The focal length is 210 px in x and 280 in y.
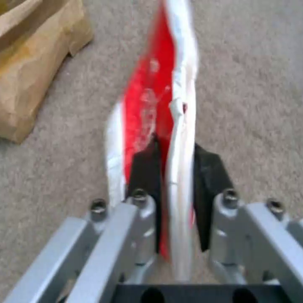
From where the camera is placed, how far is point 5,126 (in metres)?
0.15

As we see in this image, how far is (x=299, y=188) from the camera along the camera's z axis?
20.6 cm

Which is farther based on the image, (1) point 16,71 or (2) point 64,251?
(1) point 16,71

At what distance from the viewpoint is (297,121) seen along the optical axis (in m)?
0.25

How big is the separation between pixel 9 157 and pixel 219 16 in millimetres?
307

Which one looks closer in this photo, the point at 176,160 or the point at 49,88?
the point at 176,160

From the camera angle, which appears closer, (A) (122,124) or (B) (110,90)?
(A) (122,124)

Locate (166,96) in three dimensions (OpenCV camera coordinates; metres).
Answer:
(0.010, -0.027, 0.133)

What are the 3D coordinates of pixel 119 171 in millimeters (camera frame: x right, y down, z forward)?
(-23, 11, 148)

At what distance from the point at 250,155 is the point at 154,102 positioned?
120 mm

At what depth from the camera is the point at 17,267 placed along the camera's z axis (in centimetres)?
12.8

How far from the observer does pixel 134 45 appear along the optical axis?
0.23 metres

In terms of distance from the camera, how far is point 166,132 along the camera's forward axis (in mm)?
124

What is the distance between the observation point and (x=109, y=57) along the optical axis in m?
0.22

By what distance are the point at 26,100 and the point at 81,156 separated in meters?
0.06

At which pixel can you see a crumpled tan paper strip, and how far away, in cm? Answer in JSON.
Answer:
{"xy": [7, 71], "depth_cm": 15.3}

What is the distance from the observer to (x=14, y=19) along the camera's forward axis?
0.506 ft

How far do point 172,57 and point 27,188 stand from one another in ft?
0.41

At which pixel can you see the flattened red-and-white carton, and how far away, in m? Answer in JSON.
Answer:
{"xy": [163, 113], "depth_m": 0.135}
